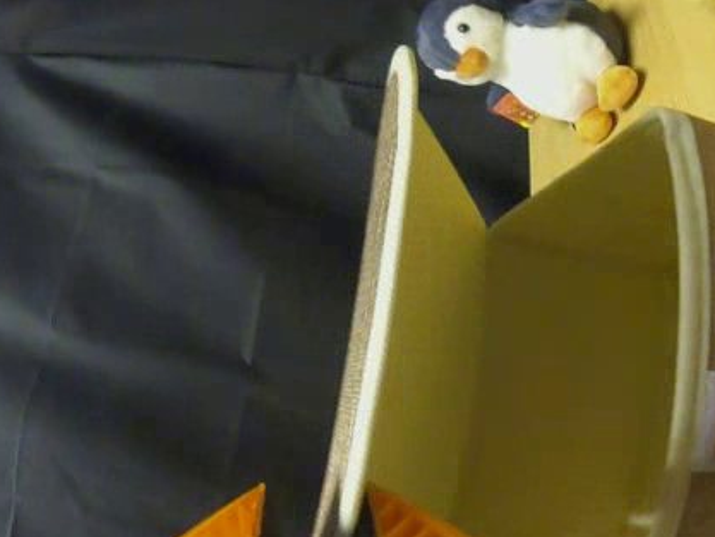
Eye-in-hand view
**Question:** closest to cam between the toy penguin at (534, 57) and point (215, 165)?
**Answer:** That's the toy penguin at (534, 57).

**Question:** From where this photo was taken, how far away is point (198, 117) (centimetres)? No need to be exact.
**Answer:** About 102 cm.

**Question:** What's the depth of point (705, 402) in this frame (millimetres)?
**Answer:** 146 mm, roughly.

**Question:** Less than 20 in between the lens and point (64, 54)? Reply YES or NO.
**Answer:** NO

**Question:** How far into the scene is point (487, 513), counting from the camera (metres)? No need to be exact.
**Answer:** 0.31 m, roughly.

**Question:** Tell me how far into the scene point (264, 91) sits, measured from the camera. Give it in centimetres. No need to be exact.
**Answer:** That's 104 cm.

